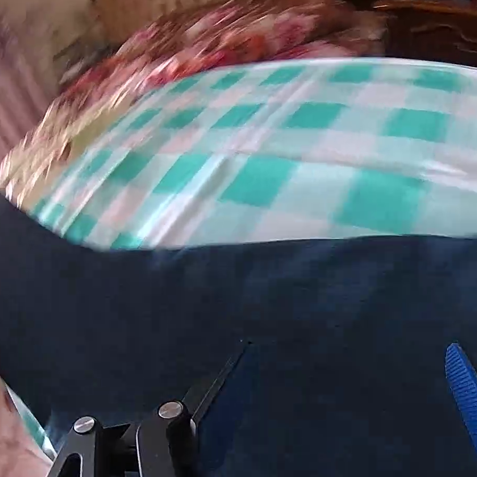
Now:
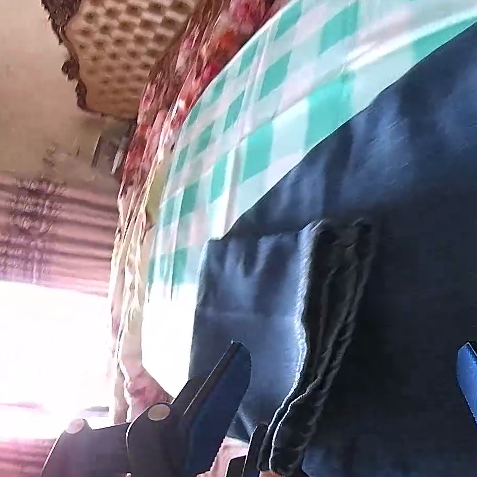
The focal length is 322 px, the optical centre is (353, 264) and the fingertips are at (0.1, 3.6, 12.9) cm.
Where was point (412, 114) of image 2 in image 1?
out of view
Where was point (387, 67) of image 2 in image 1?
[471, 207]
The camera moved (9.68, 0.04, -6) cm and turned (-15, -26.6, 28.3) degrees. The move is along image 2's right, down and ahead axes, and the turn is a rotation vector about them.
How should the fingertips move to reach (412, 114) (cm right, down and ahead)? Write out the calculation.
Same point in image 1: out of view, so can't triangulate
Estimated depth ≈ 16.1 cm
Right of the camera ≈ 3.2 cm
Down from the camera ≈ -8.2 cm
Offset = (right, down, depth) - fingertips = (3.2, -8.2, 16.1) - (0.1, 3.6, 12.9) = (3.1, -11.8, 3.2) cm
Would closing now pinch that exact spot? no
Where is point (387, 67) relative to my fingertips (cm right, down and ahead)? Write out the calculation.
Same point in image 1: (471, 207)
Lens distortion: significant, but it mostly cancels in the depth
Corrected for the turn = (471, 207) rotated by (15, 26.6, -28.3) degrees = (624, -49)
Parallax in x = 624 - 387 = 237 px
Pixels from centre = 624 - 353 = 271 px
Depth = (focal length * move right - pixels from centre * move ahead) / parallax = (322 * 9.68 - 271 * (-6)) / 237 = (3116.96 - (-1626)) / 237 = 4742.96 / 237 = 20.0 cm
Right of the camera ≈ 2.4 cm
Down from the camera ≈ -14.2 cm
Offset = (right, down, depth) - fingertips = (2.4, -14.2, 20.0) - (0.1, 3.6, 12.9) = (2.3, -17.8, 7.1) cm
Would closing now pinch that exact spot? no
